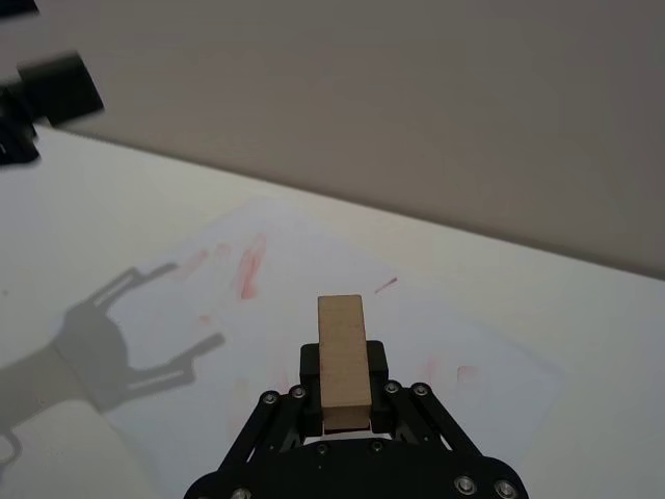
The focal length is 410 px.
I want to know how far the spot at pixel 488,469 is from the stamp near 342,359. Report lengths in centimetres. 6.4
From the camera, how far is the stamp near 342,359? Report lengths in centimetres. 15.2
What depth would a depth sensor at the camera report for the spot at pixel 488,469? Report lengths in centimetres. 10.1
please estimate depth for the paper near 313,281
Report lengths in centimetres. 30.2
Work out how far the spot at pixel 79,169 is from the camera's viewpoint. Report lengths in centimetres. 39.0
